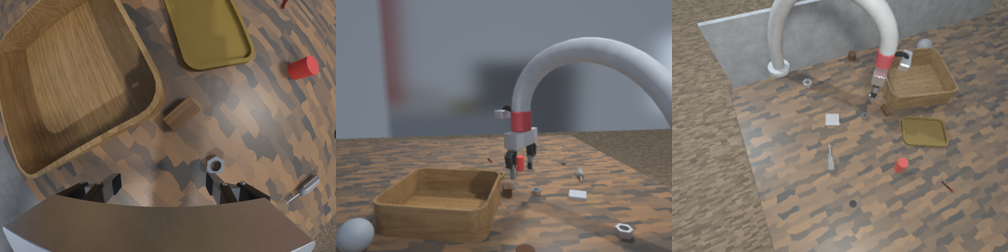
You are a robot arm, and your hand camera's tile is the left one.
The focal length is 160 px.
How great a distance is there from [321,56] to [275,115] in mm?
203

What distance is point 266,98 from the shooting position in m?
0.23

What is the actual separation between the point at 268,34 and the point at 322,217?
0.46 m

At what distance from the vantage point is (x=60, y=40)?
222 mm

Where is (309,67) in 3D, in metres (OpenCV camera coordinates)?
(0.218, -0.091, 0.170)

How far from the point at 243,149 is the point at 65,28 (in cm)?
37.5

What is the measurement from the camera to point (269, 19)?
216 mm

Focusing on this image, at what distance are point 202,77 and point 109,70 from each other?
0.457 ft

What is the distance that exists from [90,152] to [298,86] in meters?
0.38

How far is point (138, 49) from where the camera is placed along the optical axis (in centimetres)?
22.2

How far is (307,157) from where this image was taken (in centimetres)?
23.1

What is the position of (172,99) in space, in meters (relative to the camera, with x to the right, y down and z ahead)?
(0.007, -0.039, 0.229)

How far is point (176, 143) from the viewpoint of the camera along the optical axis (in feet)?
0.77

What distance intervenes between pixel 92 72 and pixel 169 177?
0.666 feet

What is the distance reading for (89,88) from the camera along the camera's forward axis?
0.23 m

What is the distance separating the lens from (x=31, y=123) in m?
0.23

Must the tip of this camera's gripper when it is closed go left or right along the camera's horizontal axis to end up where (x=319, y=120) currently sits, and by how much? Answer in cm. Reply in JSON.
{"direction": "right", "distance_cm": 31.1}

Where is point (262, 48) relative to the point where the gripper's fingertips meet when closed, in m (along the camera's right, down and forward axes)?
(0.164, -0.186, 0.070)

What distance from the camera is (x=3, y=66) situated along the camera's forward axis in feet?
0.57

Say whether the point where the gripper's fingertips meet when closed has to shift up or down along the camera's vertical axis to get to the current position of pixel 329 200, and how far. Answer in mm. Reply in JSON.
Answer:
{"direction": "down", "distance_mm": 138}

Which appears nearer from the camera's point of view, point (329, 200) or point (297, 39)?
point (297, 39)

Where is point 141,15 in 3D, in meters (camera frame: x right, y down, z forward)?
(-0.044, -0.181, 0.221)

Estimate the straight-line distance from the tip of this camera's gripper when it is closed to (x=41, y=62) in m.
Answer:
0.30
